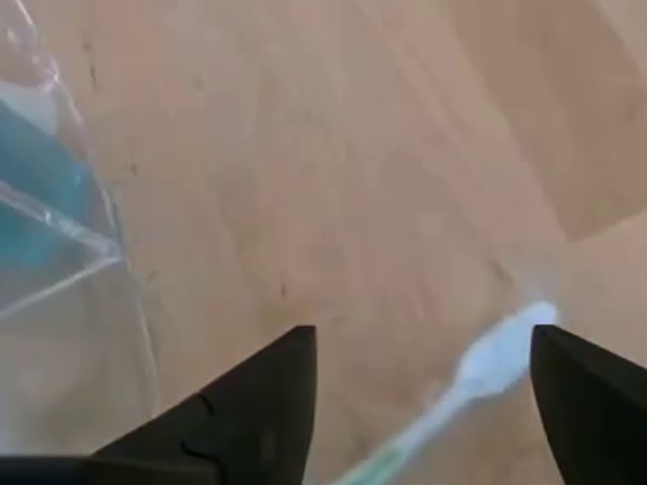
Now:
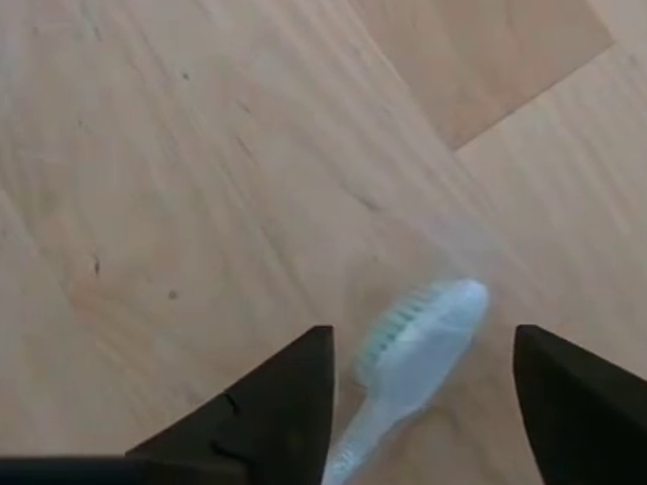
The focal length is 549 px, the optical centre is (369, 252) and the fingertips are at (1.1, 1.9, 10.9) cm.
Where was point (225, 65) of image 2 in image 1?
[400, 152]
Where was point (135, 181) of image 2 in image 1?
[322, 231]
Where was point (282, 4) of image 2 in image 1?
[451, 115]
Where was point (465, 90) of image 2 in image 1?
[587, 198]
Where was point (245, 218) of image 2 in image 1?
[402, 269]
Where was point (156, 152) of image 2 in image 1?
[339, 210]
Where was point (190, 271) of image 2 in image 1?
[355, 301]
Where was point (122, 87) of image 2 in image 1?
[320, 159]
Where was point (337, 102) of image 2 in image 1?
[483, 191]
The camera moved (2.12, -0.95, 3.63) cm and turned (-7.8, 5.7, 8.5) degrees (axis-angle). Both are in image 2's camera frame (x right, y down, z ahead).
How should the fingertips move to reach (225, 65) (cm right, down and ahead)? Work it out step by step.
Match in image 1: (400, 152)
Lens distortion: small
Corrected for the turn = (400, 152) rotated by (7.8, -5.7, -8.5) degrees = (324, 73)
Shift in x = 324 - 225 = 99 px
Pixels from centre = 324 - 369 = -45 px
Depth = (focal length · move right - pixels from centre · move ahead) / shift = (549 · 2.12 - (-45) · 3.63) / 99 = (1163.88 - (-163.35)) / 99 = 1327.23 / 99 = 13.4 cm
Right of the camera = (x - centre x) · depth / focal length = (225 - 369) · 13.4 / 549 = -3.5 cm
Down from the camera = (y - centre y) · depth / focal length = (65 - 252) · 13.4 / 549 = -4.6 cm
Offset = (right, down, depth) - fingertips = (-3.5, -4.6, 13.4) - (1.1, 1.9, 10.9) = (-4.6, -6.5, 2.5) cm
Between the fingers? no
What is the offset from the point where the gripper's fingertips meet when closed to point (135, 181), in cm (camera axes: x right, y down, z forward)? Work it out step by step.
Match in image 1: (322, 231)
Lens distortion: small
Corrected for the turn = (322, 231) rotated by (7.8, -5.7, -8.5) degrees = (257, 166)
Shift in x = 257 - 135 = 122 px
Pixels from centre = 257 - 369 = -112 px
Depth = (focal length · move right - pixels from centre · move ahead) / shift = (549 · 2.12 - (-112) · 3.63) / 122 = (1163.88 - (-406.56)) / 122 = 1570.44 / 122 = 12.9 cm
Right of the camera = (x - centre x) · depth / focal length = (135 - 369) · 12.9 / 549 = -5.5 cm
Down from the camera = (y - centre y) · depth / focal length = (181 - 252) · 12.9 / 549 = -1.7 cm
Offset = (right, down, depth) - fingertips = (-5.5, -1.7, 12.9) - (1.1, 1.9, 10.9) = (-6.6, -3.6, 2.0) cm
Between the fingers? no
